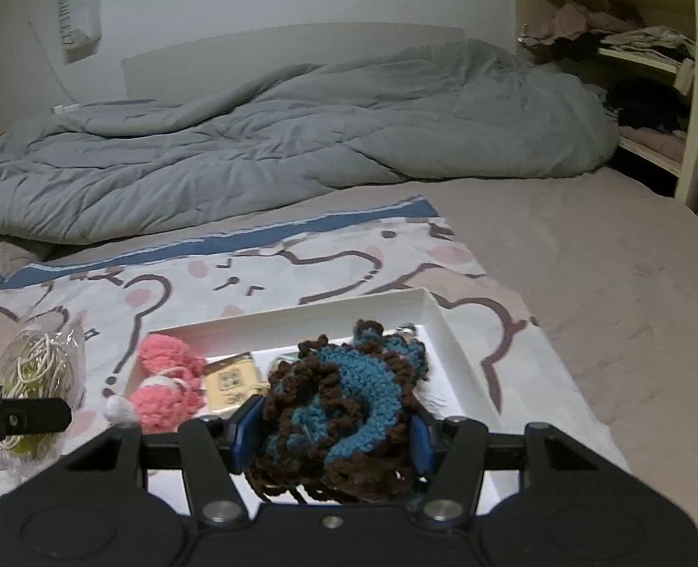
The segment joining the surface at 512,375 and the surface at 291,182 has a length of 0.578 meters.
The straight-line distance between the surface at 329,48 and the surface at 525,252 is 0.943 meters.
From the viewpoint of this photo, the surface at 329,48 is 1.060 meters away.
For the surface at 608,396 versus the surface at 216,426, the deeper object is the surface at 608,396.
